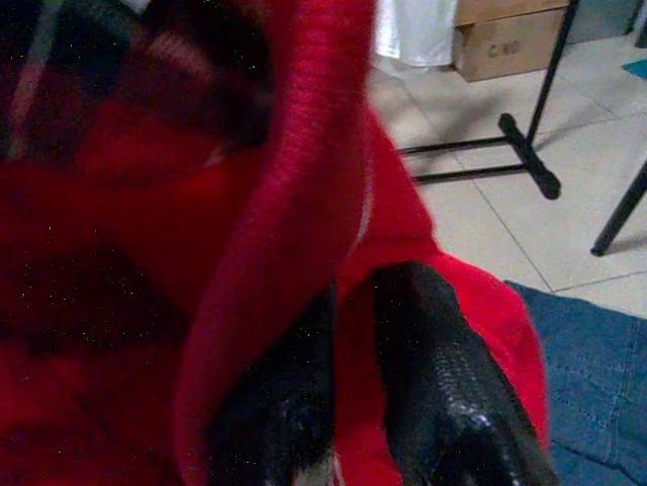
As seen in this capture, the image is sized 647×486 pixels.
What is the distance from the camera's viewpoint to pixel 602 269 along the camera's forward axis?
84.6cm

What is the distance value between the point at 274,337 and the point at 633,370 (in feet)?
2.850

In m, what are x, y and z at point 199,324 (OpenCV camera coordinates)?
(-0.018, 0.012, 0.058)

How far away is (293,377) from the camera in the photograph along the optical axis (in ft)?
0.189

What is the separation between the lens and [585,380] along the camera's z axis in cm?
70.4

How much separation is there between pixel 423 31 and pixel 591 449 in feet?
2.683

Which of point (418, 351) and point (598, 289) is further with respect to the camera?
point (598, 289)

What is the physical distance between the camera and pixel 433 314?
0.068 meters

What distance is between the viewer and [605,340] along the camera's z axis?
2.436 ft

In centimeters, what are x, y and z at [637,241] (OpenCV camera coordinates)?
(68.3, 0.2, 87.6)

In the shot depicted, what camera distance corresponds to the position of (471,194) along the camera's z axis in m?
1.026

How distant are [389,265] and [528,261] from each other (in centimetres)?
90.7

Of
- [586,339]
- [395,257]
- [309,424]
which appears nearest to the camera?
[309,424]

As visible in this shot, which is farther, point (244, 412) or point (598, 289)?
point (598, 289)

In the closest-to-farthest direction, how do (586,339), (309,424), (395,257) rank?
(309,424), (395,257), (586,339)

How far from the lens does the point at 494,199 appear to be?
1005 mm

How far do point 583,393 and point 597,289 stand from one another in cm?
23.8

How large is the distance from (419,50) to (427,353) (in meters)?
0.918

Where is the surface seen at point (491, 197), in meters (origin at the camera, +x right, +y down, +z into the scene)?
(0.420, -0.106, 1.011)

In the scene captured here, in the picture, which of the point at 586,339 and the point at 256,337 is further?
the point at 586,339

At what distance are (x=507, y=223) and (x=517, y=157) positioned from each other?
0.796 feet

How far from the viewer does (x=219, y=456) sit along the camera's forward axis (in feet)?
0.178

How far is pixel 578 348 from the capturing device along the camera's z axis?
2.432 feet
